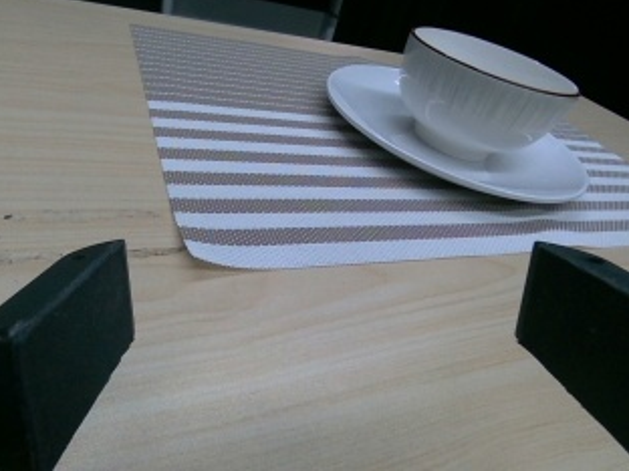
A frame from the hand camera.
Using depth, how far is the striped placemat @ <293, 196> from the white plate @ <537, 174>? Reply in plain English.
My estimate is 196 mm.
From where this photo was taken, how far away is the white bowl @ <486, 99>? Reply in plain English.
Maybe 254 mm.
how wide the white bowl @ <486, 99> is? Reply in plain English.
Something like 98 mm.
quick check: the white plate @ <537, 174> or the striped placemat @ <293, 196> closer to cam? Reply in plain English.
Pretty sure it's the striped placemat.
